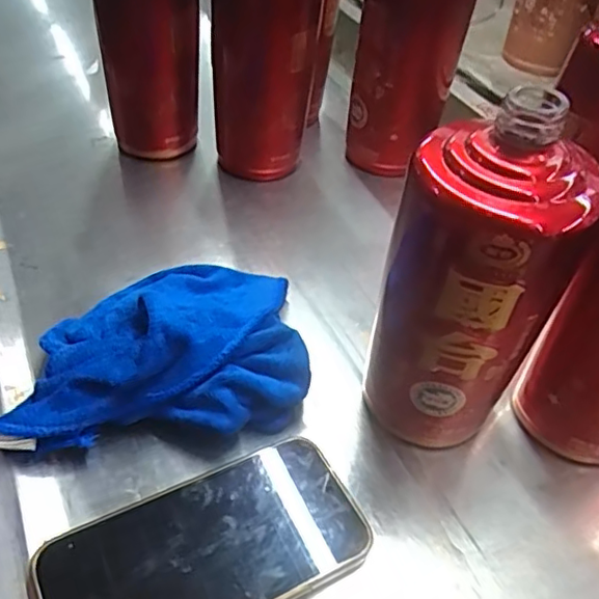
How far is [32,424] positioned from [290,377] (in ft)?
0.474

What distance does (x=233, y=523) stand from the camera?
1.026 feet

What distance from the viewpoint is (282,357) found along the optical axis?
1.191 ft

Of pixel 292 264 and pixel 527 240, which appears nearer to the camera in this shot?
pixel 527 240

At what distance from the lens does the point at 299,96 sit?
497 millimetres

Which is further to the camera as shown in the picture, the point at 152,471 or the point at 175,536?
the point at 152,471

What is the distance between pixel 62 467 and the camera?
34.1 centimetres

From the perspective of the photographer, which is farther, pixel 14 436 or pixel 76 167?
pixel 76 167

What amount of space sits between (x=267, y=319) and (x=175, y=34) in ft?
0.913

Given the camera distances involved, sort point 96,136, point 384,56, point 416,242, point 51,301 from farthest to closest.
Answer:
1. point 96,136
2. point 384,56
3. point 51,301
4. point 416,242

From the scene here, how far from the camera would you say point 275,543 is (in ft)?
1.012

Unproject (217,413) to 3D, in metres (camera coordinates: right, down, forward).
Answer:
(-0.046, 0.063, 0.340)

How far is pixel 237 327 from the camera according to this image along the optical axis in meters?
0.361

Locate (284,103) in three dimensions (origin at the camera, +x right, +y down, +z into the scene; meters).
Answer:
(-0.012, -0.153, 0.491)

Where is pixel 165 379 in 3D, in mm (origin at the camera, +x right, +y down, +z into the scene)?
(-75, 45, 344)

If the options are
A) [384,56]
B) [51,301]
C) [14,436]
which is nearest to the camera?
[14,436]

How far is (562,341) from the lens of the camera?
0.338 m

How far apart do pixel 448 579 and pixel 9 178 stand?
1.261 meters

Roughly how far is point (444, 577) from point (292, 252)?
258 millimetres

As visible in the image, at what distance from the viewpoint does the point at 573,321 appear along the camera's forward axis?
1.077 ft

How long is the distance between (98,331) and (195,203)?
18.9cm

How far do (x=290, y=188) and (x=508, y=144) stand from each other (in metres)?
0.298

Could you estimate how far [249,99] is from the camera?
507 millimetres
